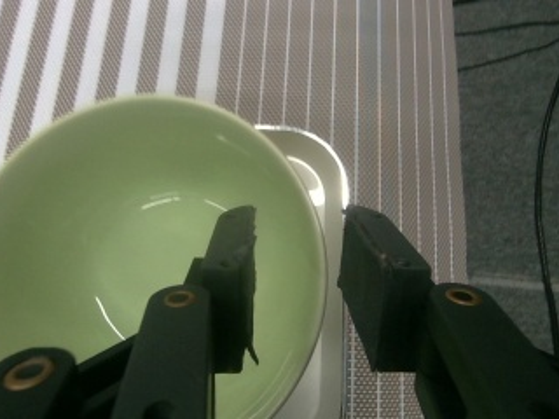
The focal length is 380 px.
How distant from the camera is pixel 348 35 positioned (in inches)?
8.40

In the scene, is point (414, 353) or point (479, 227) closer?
point (414, 353)

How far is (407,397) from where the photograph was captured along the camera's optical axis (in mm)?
176

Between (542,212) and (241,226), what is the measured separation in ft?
3.18

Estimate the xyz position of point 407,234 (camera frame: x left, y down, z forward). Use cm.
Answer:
(-6.6, 1.3, 19.8)

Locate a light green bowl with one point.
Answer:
(114, 243)

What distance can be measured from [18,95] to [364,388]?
0.24m

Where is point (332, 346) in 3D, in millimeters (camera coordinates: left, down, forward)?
(-25, 64, 178)

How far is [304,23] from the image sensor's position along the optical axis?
214 millimetres

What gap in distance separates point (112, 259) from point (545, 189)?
0.98 m

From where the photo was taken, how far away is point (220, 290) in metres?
0.07

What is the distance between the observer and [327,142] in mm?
198

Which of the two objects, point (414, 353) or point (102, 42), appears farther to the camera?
point (102, 42)

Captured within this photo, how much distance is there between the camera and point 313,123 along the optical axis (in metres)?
0.20

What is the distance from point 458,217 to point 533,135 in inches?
33.84

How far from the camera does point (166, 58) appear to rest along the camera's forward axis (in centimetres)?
21.1

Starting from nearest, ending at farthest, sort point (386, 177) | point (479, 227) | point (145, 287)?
point (145, 287), point (386, 177), point (479, 227)

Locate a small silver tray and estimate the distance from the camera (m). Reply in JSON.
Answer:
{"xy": [329, 175], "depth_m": 0.191}

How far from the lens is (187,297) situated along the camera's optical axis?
69mm
